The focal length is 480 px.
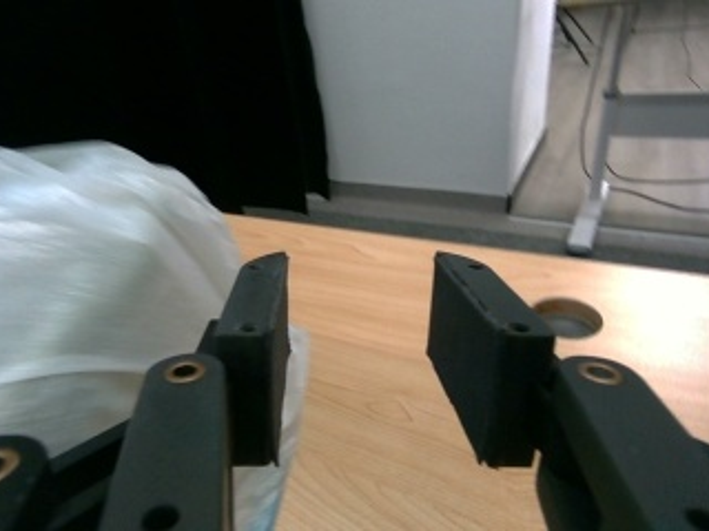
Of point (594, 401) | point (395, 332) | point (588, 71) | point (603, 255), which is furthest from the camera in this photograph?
point (588, 71)

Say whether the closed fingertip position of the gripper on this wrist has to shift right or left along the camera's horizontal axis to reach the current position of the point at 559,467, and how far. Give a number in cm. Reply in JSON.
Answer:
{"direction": "right", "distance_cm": 2.9}

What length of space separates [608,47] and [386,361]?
420.4 cm

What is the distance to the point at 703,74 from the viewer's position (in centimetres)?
287.7

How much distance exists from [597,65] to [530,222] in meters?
2.28

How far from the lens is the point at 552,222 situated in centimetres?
168.9

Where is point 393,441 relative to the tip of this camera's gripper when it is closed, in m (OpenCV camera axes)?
(0.022, 0.099, 0.177)

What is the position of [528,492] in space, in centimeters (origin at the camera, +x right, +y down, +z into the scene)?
(8.9, 11.8, 25.6)

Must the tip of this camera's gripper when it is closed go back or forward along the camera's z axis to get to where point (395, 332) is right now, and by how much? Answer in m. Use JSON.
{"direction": "forward", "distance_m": 0.261}

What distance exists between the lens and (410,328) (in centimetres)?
37.6

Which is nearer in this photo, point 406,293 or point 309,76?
point 406,293

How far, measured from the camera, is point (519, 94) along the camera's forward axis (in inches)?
65.53

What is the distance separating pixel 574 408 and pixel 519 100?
1.80 metres

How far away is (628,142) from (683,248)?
0.86 meters

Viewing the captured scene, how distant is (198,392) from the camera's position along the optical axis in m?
0.06

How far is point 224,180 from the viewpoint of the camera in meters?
1.58

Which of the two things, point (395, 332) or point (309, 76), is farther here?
point (309, 76)

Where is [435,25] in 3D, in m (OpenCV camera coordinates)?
(0.254, -0.765, 1.549)

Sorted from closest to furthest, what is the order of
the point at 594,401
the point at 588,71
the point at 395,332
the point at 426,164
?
the point at 594,401, the point at 395,332, the point at 426,164, the point at 588,71

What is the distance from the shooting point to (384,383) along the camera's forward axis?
330 mm

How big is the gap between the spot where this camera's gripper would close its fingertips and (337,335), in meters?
0.27

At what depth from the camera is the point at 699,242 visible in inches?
59.55

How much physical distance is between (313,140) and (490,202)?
0.71 m

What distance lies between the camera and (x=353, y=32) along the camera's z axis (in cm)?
166.6

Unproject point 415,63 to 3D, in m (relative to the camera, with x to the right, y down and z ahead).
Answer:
(0.202, -0.682, 1.635)

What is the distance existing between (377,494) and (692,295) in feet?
0.93

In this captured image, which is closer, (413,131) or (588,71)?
(413,131)
